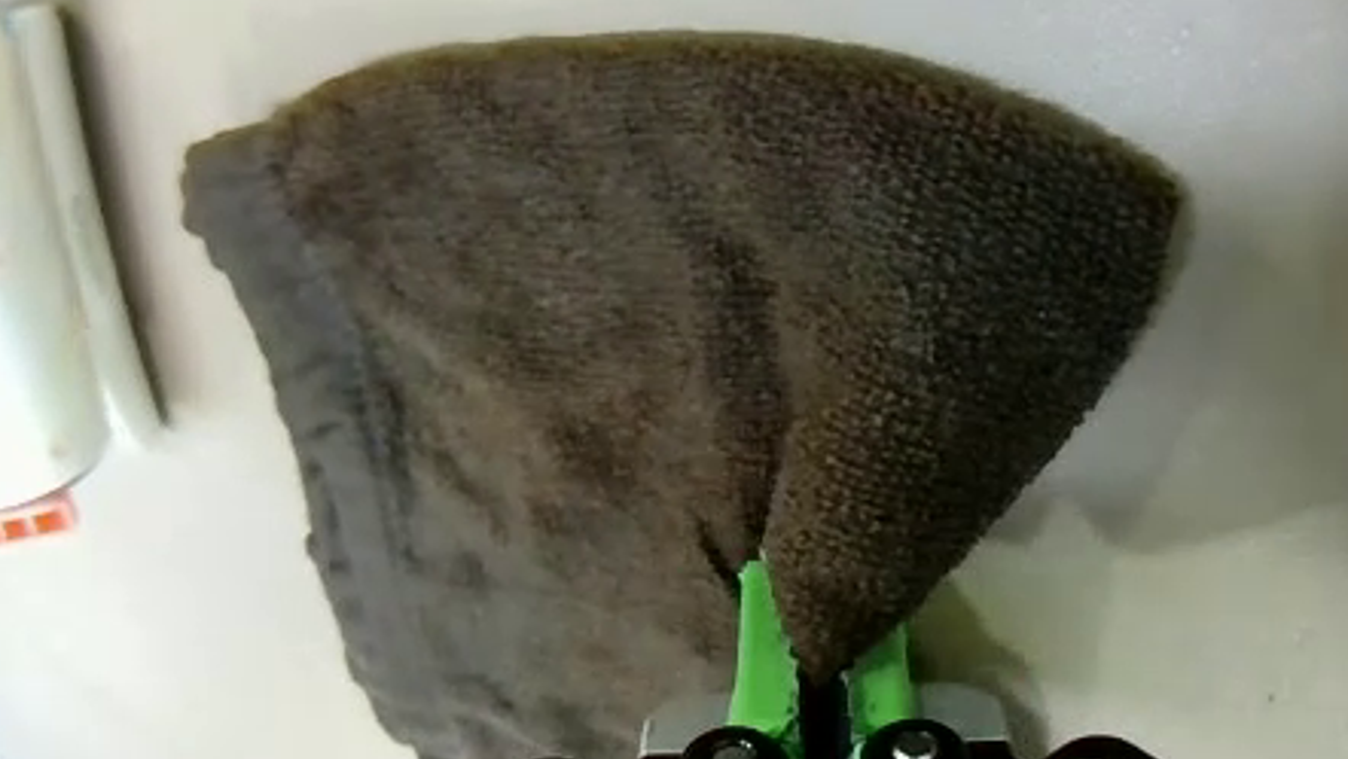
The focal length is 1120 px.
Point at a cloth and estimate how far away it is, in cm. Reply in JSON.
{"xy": [620, 312], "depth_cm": 15.3}
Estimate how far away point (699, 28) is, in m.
0.14
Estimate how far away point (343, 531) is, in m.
0.20
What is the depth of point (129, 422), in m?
0.23
